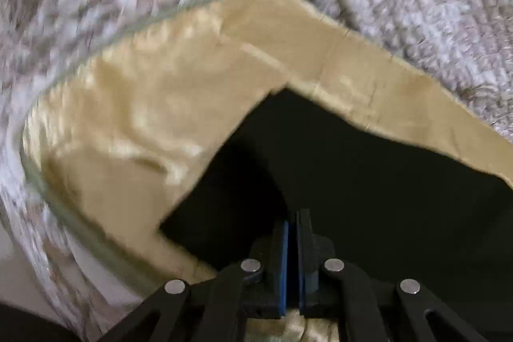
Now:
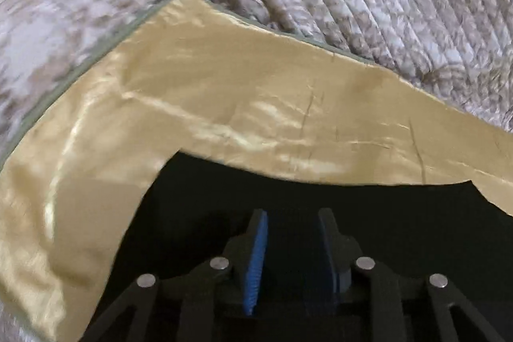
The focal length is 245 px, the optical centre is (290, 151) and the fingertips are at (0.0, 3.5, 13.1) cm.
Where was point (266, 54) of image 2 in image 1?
[340, 41]
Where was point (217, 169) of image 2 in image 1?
[314, 110]
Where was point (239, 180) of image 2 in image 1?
[330, 122]
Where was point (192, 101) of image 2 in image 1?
[284, 58]
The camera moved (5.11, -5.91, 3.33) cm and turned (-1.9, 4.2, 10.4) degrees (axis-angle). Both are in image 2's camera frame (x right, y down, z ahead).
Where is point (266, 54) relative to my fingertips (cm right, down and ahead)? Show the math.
Match in image 1: (340, 41)
Lens distortion: too large to triangulate
Estimated depth ~ 31.9 cm
Right of the camera ~ -3.2 cm
Down from the camera ~ -13.4 cm
Offset = (right, down, depth) - fingertips = (-3.2, -13.4, 31.9) - (0.0, 3.5, 13.1) = (-3.2, -16.9, 18.8) cm
Would the fingertips close on that exact spot? no
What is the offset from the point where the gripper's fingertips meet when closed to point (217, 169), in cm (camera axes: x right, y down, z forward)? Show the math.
Match in image 1: (314, 110)
Lens distortion: small
Without the rotation = (314, 110) rotated by (1.9, -4.2, -10.4) degrees = (288, 100)
Disparity in x = 288 - 217 = 71 px
Pixels from centre = 288 - 290 = -2 px
Depth = (focal length * move right - pixels from centre * move ahead) / disparity = (245 * 5.11 - (-2) * 3.33) / 71 = (1251.95 - (-6.66)) / 71 = 1258.61 / 71 = 17.7 cm
Right of the camera ~ -5.4 cm
Down from the camera ~ 1.4 cm
Offset = (right, down, depth) - fingertips = (-5.4, 1.4, 17.7) - (0.0, 3.5, 13.1) = (-5.4, -2.1, 4.6) cm
Would the fingertips close on that exact spot? no
